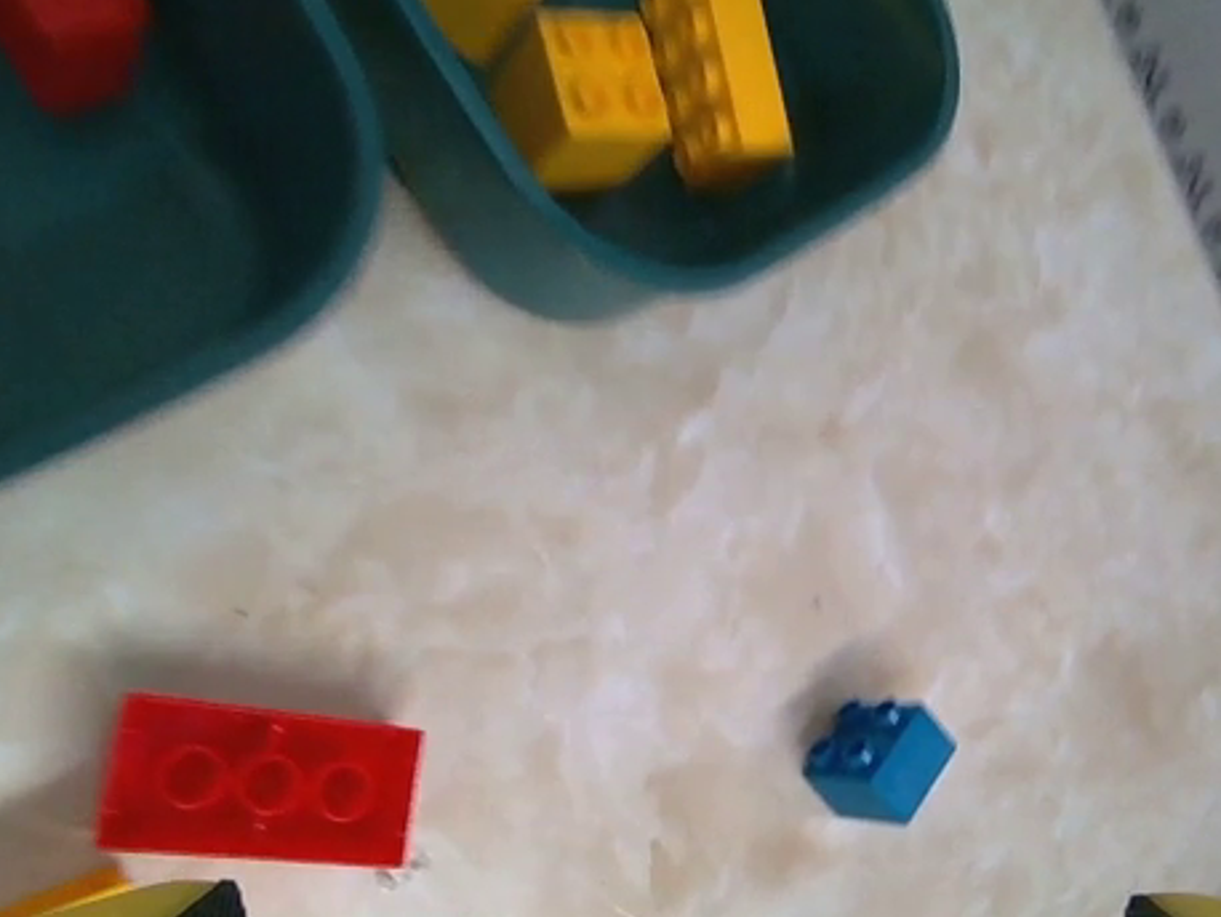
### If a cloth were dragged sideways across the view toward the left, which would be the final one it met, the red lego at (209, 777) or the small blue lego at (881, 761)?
The red lego.

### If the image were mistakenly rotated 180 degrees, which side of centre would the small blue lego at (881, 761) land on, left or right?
Left.

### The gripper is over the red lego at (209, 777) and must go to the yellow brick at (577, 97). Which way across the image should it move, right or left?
Right.

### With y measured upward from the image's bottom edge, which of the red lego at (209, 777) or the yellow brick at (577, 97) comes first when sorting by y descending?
The yellow brick.

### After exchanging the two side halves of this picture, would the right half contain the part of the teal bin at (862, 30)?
No.

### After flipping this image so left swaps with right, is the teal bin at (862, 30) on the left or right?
Left.

